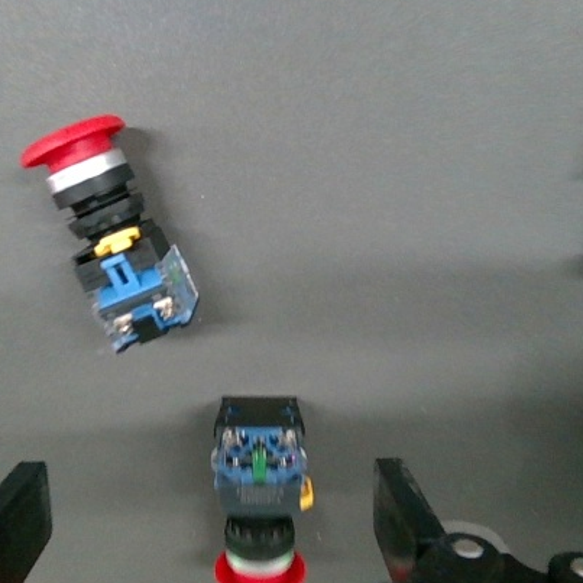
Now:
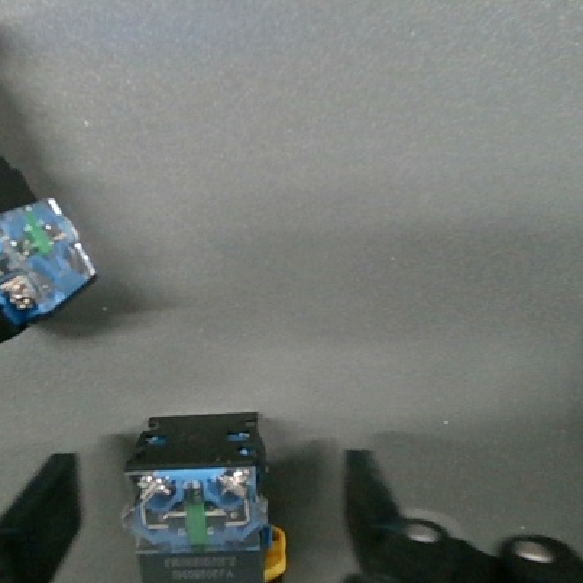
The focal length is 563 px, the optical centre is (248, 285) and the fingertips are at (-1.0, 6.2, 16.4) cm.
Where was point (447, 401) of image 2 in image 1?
[425, 395]
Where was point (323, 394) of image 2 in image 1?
[343, 385]
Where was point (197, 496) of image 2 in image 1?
[262, 447]
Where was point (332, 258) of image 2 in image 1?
[356, 295]
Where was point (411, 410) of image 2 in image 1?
[401, 399]
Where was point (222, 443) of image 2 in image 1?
[275, 414]
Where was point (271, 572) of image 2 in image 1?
[304, 502]
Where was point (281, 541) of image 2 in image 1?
[308, 486]
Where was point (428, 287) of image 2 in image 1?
[418, 318]
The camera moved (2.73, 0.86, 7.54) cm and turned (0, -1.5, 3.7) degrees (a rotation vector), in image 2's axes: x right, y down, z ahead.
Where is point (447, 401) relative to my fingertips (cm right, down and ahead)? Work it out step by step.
Same point in image 1: (425, 395)
Lens distortion: small
With the camera's turn undone = (425, 395) rotated by (0, 1.5, -3.7) degrees = (448, 384)
Disparity in y = 384 - 401 = -17 px
Pixels from centre = 384 - 285 = 99 px
Depth = (focal length * move down - pixels from centre * move ahead) / disparity = (563 * 0.86 - 99 * 7.54) / (-17) = (484.18 - 746.46) / (-17) = -262.28 / (-17) = 15.4 cm
Right of the camera = (x - centre x) * depth / focal length = (447 - 248) * 15.4 / 563 = 5.4 cm
Down from the camera = (y - centre y) * depth / focal length = (401 - 285) * 15.4 / 563 = 3.2 cm
From the fingertips = (right, down, depth) - fingertips = (5.4, 3.2, 15.4) - (-1.0, 6.2, 16.4) = (6.4, -3.0, -1.0) cm
If I closed now, would that point be between the fingertips? no
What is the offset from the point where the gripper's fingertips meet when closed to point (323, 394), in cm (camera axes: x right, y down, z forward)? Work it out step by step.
Same point in image 1: (343, 385)
Lens distortion: small
With the camera's turn undone = (343, 385) rotated by (0, 1.5, -3.7) degrees = (365, 379)
Disparity in x = 365 - 323 = 42 px
Pixels from centre = 365 - 248 = 117 px
Depth = (focal length * move right - pixels from centre * move ahead) / disparity = (563 * 2.73 - 117 * 7.54) / 42 = (1536.99 - 882.18) / 42 = 654.81 / 42 = 15.6 cm
Right of the camera = (x - centre x) * depth / focal length = (323 - 248) * 15.6 / 563 = 2.1 cm
Down from the camera = (y - centre y) * depth / focal length = (394 - 285) * 15.6 / 563 = 3.0 cm
From the fingertips = (right, down, depth) - fingertips = (2.1, 3.0, 15.6) - (-1.0, 6.2, 16.4) = (3.1, -3.2, -0.8) cm
If I closed now, would that point be between the fingertips? no
